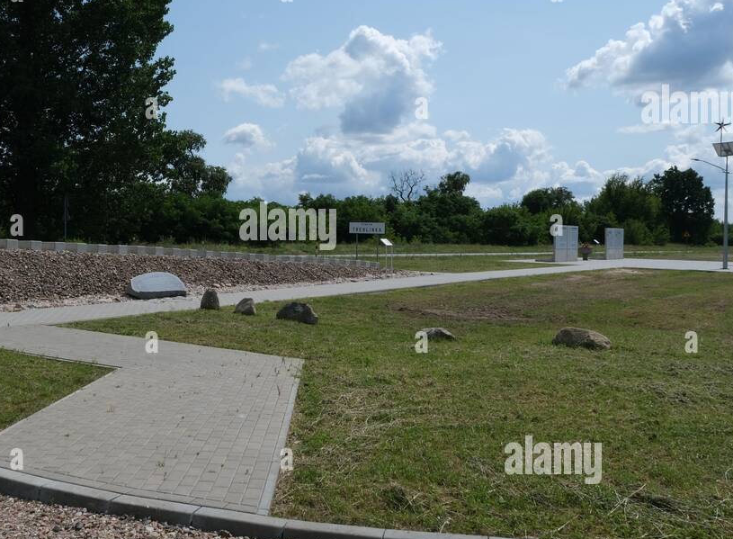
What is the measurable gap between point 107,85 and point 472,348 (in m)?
19.5

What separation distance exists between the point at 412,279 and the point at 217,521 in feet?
72.8

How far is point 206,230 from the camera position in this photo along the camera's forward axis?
3857 cm

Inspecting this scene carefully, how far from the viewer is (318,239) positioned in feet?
147

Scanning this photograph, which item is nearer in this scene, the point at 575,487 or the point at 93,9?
the point at 575,487

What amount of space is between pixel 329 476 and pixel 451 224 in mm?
57934

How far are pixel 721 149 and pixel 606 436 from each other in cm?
3862

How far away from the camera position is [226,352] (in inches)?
406

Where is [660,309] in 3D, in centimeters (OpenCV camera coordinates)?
(685, 93, 1835)

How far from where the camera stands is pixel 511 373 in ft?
29.6

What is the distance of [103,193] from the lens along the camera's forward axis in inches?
1062

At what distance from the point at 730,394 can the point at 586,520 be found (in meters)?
4.40

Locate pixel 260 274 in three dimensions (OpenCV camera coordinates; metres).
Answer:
(-3.46, 0.18, 23.99)

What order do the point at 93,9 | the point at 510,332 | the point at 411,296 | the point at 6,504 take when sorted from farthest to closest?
the point at 93,9
the point at 411,296
the point at 510,332
the point at 6,504

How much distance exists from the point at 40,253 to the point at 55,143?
6.48m

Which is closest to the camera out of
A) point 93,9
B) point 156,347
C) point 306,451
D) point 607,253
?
point 306,451

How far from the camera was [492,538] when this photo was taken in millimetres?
4288

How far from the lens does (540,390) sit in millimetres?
8157

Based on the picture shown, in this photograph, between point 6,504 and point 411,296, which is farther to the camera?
point 411,296

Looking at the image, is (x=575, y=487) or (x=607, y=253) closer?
(x=575, y=487)

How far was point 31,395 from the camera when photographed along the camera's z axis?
24.1 feet

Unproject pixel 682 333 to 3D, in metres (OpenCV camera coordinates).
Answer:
(5.61, 1.15, 14.05)

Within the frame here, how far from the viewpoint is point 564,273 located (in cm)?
3135
